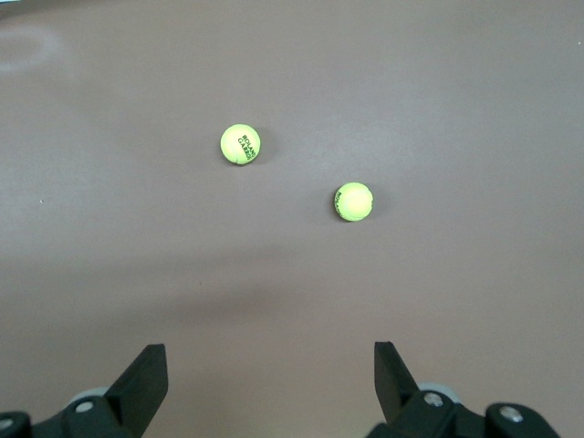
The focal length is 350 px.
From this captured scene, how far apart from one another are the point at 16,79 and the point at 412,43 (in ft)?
2.400

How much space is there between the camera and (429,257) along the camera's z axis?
669mm

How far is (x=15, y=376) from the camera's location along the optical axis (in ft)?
2.322

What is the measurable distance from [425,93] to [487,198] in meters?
0.227

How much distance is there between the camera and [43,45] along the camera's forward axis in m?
0.643

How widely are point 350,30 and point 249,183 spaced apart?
1.088 feet

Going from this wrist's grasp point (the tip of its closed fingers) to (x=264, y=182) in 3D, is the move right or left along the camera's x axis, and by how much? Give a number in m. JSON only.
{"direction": "left", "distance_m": 0.045}

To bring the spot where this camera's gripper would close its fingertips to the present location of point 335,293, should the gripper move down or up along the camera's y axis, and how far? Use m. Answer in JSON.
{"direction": "down", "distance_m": 0.080}

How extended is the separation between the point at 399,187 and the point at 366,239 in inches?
4.51

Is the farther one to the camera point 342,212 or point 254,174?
point 254,174

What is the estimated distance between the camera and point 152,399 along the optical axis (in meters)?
0.136

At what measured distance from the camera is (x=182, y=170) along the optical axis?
661mm

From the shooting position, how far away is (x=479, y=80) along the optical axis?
2.084ft

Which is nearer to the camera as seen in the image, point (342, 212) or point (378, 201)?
point (342, 212)

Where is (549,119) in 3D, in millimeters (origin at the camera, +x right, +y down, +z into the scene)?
(468, -184, 640)

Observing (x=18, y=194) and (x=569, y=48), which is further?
(x=18, y=194)

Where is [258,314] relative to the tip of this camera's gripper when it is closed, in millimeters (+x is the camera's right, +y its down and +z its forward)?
(-58, 123, 522)

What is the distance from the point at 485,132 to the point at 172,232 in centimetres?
61.4

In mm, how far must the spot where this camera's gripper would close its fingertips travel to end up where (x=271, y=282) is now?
520

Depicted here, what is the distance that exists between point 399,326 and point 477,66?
504mm

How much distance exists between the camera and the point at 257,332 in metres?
0.689

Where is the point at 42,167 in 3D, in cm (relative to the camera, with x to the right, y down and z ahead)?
(-47.9, -10.1, 66.5)

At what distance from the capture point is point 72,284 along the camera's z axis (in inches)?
27.03

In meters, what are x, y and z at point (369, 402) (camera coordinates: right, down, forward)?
(0.149, 0.364, 0.699)

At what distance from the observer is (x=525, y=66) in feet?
2.072
